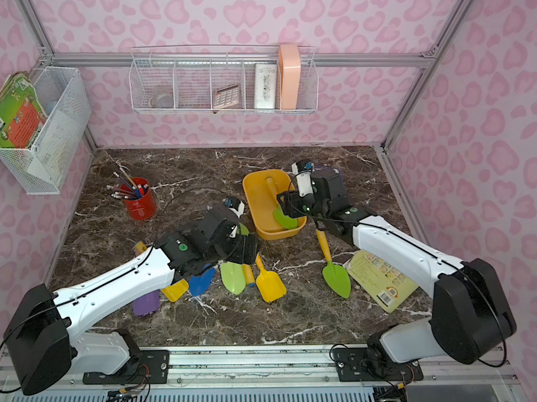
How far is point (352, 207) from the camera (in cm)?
66.0
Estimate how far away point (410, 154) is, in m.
1.15
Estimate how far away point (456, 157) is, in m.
0.92
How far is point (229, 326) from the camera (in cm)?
81.3
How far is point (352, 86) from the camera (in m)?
1.07
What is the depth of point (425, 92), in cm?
105.1
